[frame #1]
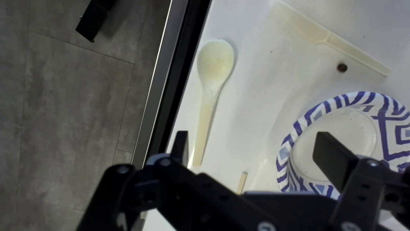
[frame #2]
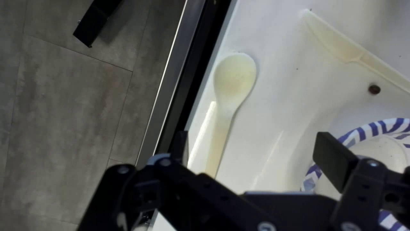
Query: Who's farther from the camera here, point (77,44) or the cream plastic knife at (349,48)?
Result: Point (77,44).
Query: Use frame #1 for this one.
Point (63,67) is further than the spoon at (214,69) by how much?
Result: 33.6 inches.
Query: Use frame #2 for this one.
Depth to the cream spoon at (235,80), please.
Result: 8.3 inches.
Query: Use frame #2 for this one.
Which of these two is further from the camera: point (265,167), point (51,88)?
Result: Point (51,88).
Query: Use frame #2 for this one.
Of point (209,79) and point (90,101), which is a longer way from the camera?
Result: Point (90,101).
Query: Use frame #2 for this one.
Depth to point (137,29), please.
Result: 39.5 inches.
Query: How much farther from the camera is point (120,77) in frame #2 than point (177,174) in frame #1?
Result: 37.9 inches.
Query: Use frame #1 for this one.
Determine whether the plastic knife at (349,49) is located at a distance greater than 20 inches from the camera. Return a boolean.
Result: False
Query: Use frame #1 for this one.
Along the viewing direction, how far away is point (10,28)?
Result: 40.4 inches.
